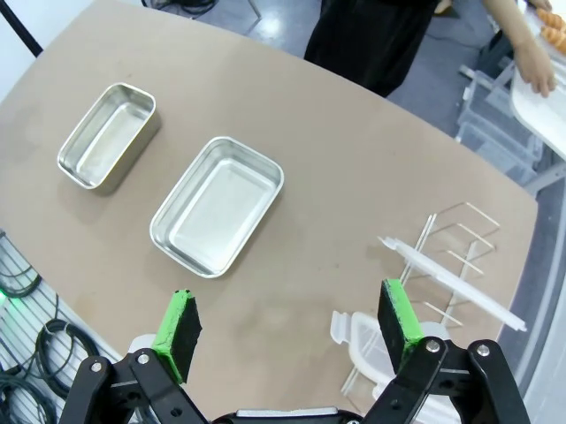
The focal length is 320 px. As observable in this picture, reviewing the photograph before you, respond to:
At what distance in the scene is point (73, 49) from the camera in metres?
0.59

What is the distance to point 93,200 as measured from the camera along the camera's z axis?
0.48 metres

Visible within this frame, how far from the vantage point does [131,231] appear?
0.47 meters

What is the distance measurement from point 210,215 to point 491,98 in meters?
1.83

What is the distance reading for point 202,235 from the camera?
46.8cm

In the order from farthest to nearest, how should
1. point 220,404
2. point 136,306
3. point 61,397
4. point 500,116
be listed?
1. point 500,116
2. point 61,397
3. point 136,306
4. point 220,404

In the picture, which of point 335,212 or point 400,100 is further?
point 400,100

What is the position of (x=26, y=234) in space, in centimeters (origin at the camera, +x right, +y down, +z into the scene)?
(-48.4, 3.0, 46.7)

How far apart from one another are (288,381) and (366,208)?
27.9cm

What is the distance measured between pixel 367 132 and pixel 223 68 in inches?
11.40

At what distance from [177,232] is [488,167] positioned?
1.795ft

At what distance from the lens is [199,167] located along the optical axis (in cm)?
47.2

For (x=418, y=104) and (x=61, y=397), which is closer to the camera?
(x=61, y=397)

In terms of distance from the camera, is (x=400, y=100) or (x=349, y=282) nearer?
(x=349, y=282)

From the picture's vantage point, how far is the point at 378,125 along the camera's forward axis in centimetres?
51.7

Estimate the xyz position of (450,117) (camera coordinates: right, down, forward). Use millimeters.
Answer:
(928, -565, 1560)

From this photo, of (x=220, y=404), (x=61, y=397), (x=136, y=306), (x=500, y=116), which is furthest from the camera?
(x=500, y=116)

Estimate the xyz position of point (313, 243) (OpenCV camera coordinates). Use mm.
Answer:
(44, 36, 465)

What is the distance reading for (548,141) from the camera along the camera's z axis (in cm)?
53.1

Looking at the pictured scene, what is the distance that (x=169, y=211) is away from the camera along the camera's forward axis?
46.6 centimetres

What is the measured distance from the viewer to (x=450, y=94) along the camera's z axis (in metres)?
1.60

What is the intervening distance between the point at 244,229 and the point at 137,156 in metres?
0.23

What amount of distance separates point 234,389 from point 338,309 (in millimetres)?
188
